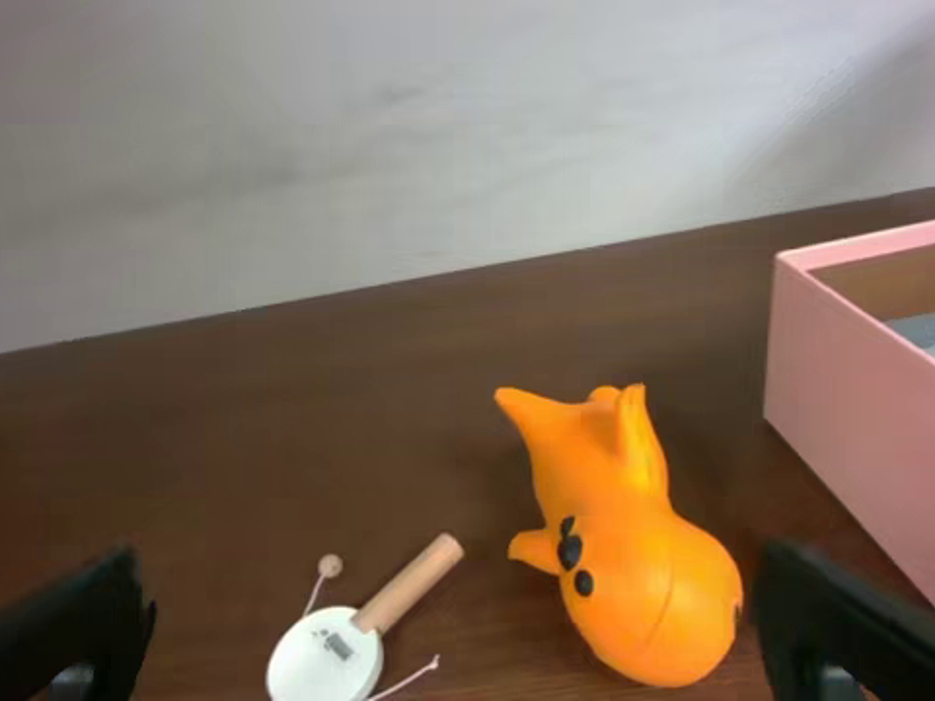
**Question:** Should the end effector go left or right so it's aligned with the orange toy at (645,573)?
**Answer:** right

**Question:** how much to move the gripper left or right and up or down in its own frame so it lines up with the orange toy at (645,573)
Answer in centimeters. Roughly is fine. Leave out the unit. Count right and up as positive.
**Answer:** 7, -9

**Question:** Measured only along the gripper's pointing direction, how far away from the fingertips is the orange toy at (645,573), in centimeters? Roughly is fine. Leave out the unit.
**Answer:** 9

